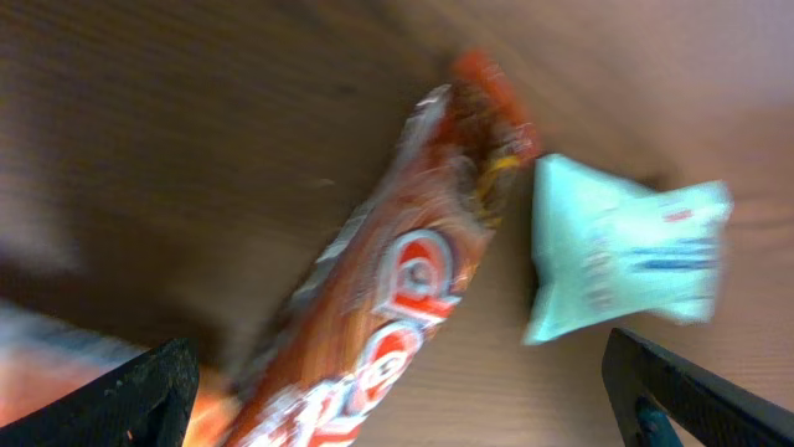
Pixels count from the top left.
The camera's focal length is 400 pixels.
What's the forward offset of the packet located at column 624, row 237 from the fingertips along the tool axis, in cm?
=> 11.4 cm.
Is the packet located at column 624, row 237 positioned to the left or right of the gripper in this frame?
=> Right.
